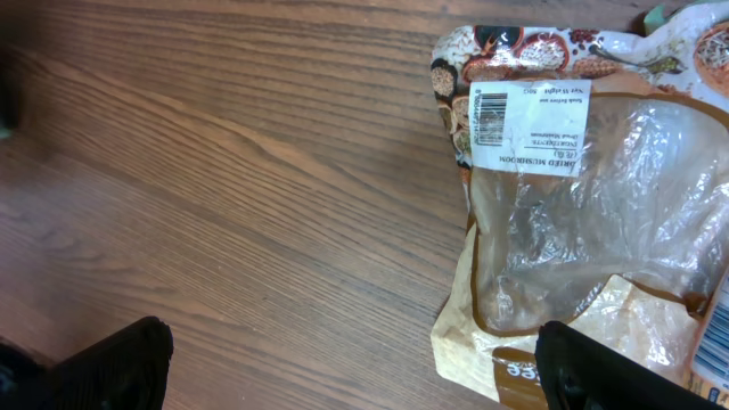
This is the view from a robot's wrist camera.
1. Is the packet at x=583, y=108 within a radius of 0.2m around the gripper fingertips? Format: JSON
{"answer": true}
